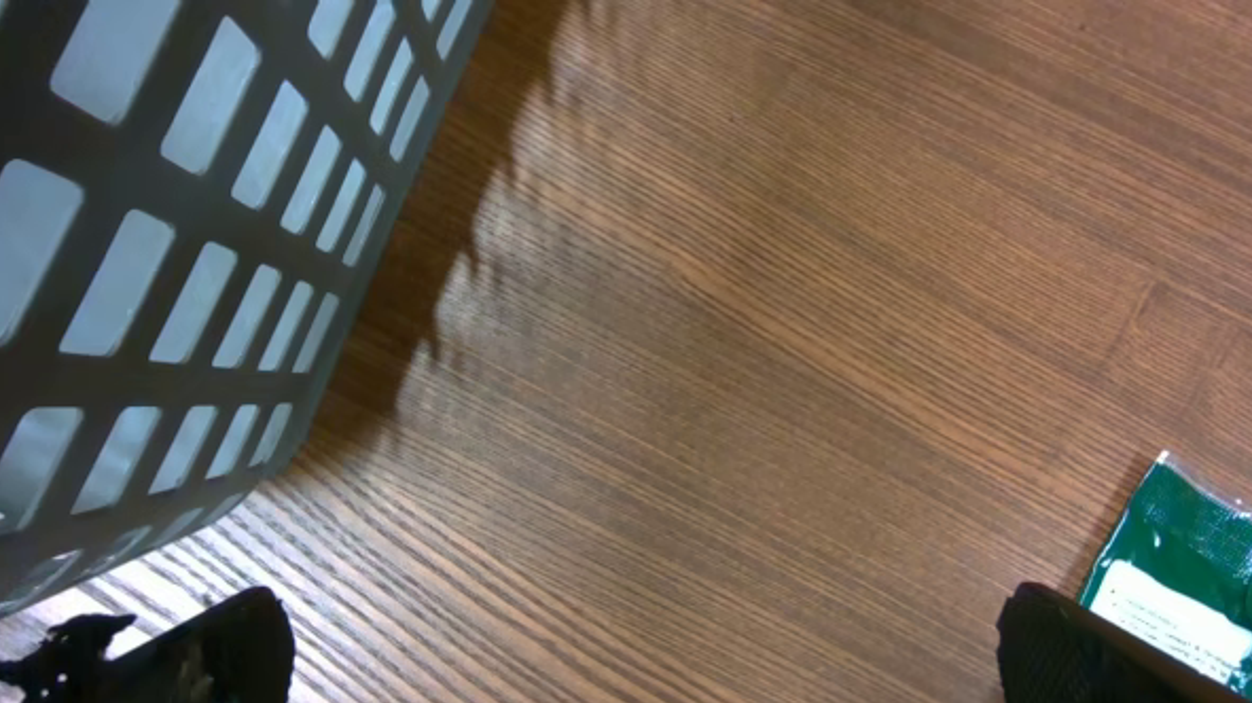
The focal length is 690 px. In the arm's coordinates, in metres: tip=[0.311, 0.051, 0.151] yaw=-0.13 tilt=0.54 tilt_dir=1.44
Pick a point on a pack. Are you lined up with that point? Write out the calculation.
Pack: pixel (1221, 593)
Where the gripper would land: (646, 510)
Gap right in the picture: about 0.219 m
Gap up in the picture: about -0.029 m
Picture right, in the arm's axes = (cos(yaw), sin(yaw)) = (cos(-0.13), sin(-0.13)) = (0.992, -0.130)
Picture up, in the arm's axes = (-sin(yaw), cos(yaw)) = (0.130, 0.992)
Move = gap right * picture right + gap up * picture up = 0.219 * (0.992, -0.130) + (-0.029) * (0.130, 0.992) = (0.213, -0.057) m
New position = tip + move = (0.311, 0.051) + (0.213, -0.057) = (0.524, -0.006) m
Length of the move = sqrt(0.213^2 + (-0.057)^2) = 0.220 m
Lined up (within 0.02 m)? 0.220 >= 0.02, so no
